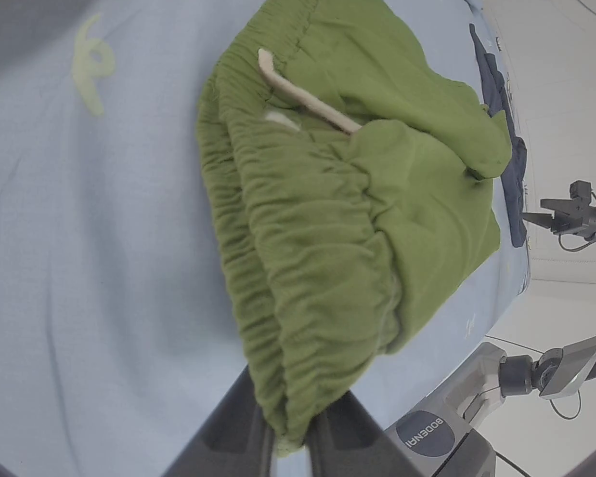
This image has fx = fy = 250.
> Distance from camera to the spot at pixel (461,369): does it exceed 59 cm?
No.
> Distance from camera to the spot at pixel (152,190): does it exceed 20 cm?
No.
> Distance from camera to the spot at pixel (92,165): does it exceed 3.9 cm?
Yes.
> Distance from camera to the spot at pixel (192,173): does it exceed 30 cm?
No.
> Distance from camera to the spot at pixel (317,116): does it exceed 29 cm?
No.
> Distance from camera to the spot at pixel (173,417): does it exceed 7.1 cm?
Yes.
